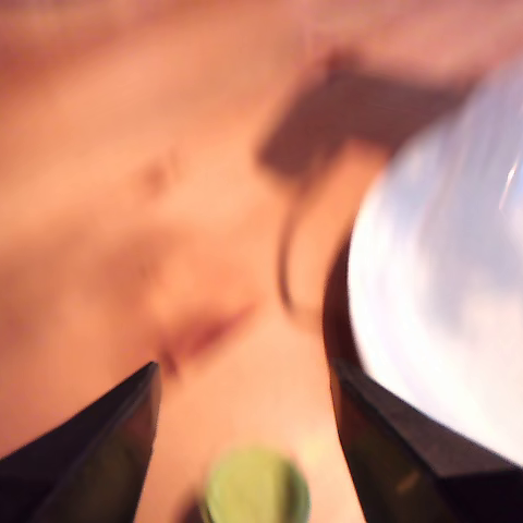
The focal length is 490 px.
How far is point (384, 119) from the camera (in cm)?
26.5
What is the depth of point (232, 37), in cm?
30.7
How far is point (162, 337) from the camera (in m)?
0.192
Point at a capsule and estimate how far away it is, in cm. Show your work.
Location: (255, 490)
Edges: (205, 485), (307, 485)
Span in pixels = 307 - 205 = 102 px
Actual span ~ 2.7 cm
Distance = focal length * actual span / span in pixels = 490 * 2.7 / 102 = 13.0 cm
